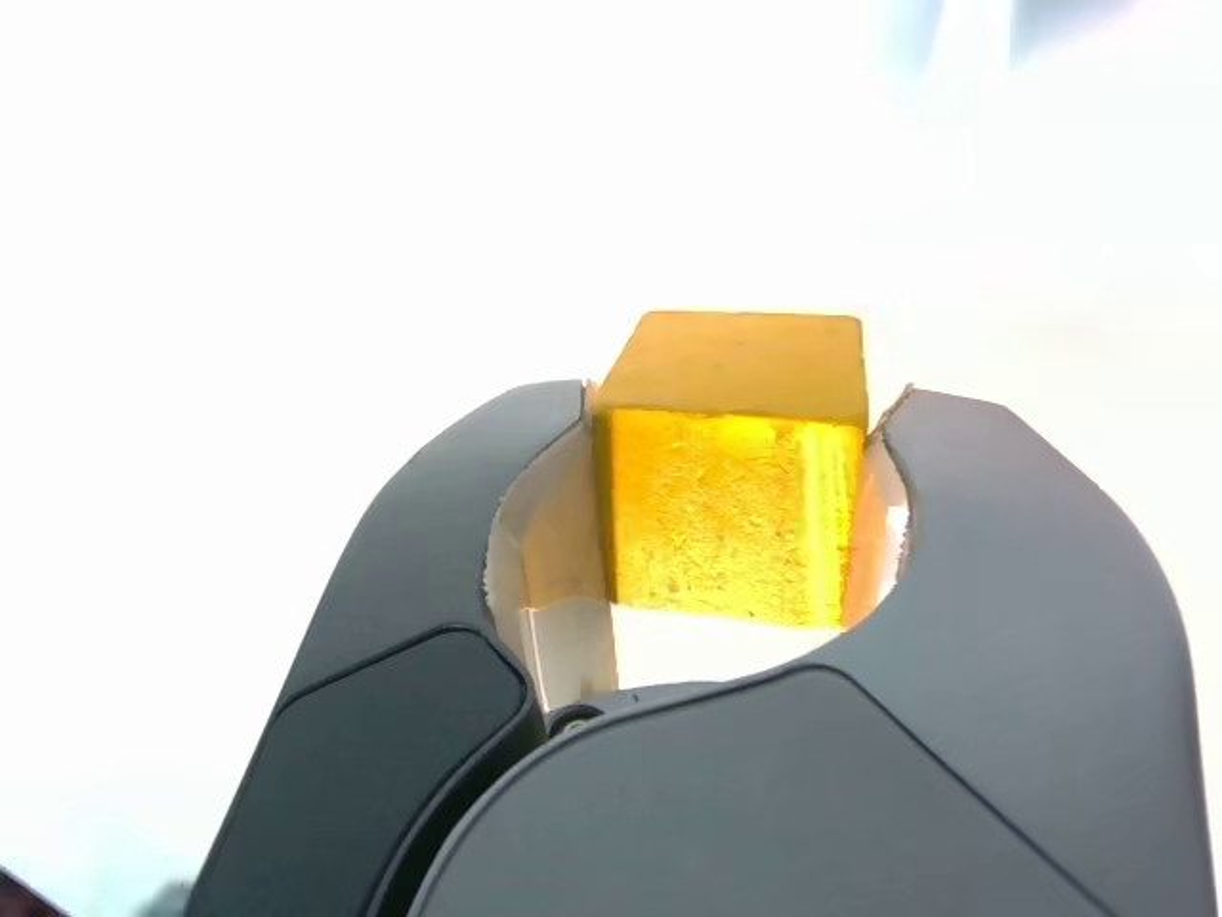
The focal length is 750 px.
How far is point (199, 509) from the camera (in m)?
0.245
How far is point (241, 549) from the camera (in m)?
0.250
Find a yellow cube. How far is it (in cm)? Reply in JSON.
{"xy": [732, 415], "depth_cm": 10.1}
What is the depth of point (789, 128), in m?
0.138
